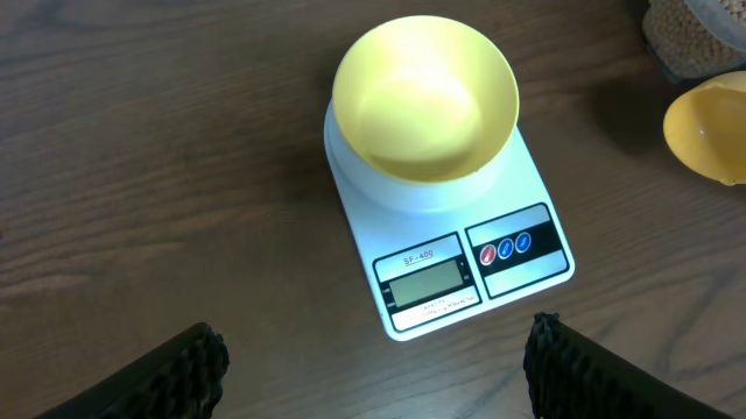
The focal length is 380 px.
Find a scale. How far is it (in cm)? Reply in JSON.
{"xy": [462, 242], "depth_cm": 28.2}
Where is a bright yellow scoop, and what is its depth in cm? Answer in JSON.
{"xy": [705, 115], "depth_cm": 24.3}
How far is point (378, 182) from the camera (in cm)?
25.2
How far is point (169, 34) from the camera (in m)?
0.342
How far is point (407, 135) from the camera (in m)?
0.281
